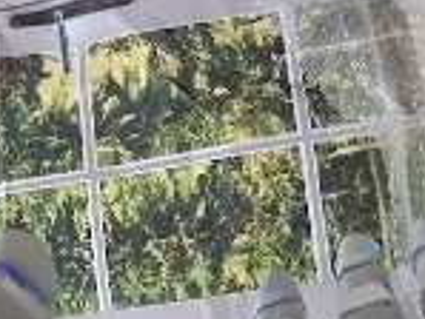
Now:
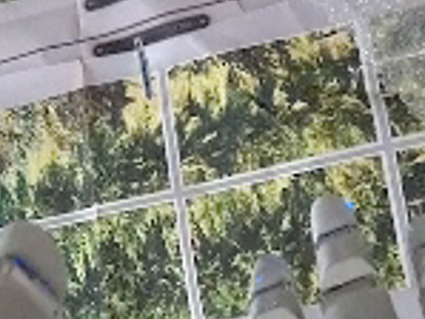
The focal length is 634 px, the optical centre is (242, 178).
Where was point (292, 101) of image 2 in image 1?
[213, 86]
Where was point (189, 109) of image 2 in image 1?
[108, 88]
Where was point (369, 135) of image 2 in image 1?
[288, 124]
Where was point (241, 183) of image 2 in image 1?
[157, 167]
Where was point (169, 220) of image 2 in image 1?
[81, 202]
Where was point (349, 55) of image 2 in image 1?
[273, 43]
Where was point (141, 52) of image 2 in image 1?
[61, 26]
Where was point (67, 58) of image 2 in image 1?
out of view
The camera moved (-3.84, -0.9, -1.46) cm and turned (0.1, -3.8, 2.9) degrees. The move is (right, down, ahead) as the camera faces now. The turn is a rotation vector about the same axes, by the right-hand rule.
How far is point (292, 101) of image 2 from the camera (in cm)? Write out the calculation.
In image 1: (213, 86)
Lens distortion: small, but non-square pixels can throw off triangulation
Depth ≈ 59.0 cm
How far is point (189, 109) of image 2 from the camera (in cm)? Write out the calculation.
In image 1: (108, 88)
Lens distortion: small, but non-square pixels can throw off triangulation
Depth ≈ 61.1 cm
